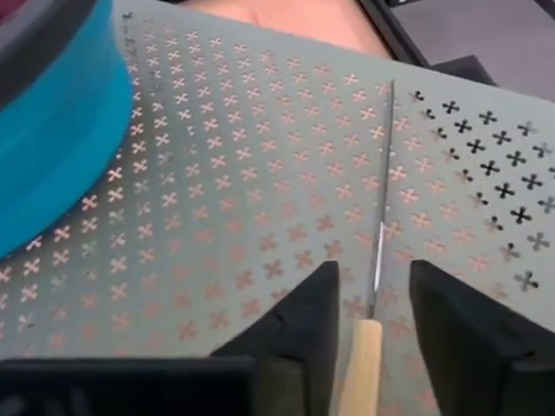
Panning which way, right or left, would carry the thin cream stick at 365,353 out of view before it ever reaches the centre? left
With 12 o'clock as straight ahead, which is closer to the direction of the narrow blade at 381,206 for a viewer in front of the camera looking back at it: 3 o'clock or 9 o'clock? 9 o'clock
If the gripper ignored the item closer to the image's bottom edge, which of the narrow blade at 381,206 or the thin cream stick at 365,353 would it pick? the narrow blade
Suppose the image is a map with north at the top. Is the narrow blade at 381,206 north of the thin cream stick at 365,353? yes
